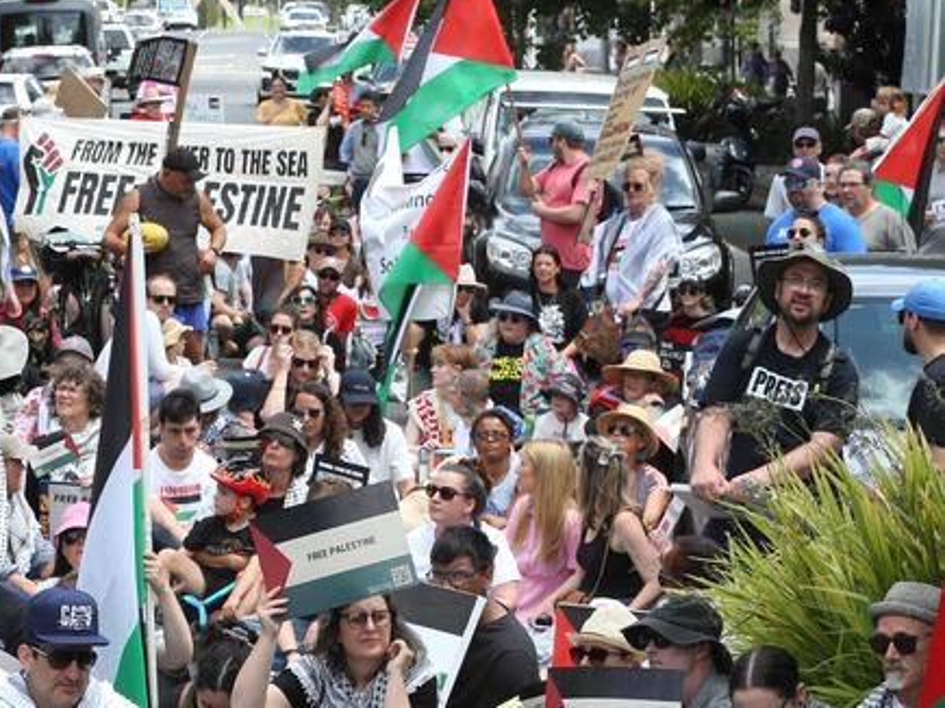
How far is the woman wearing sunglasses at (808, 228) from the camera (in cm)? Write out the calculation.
Endpoints: (786, 233), (826, 233)
Real size ≈ 21.0 cm
Size in pixels = 826 − 786 = 40 px
Focal length ≈ 2600 px
Distance from the camera = focal length × real size ÷ size in pixels = 2600 × 21.0 ÷ 40 = 1365.0 cm
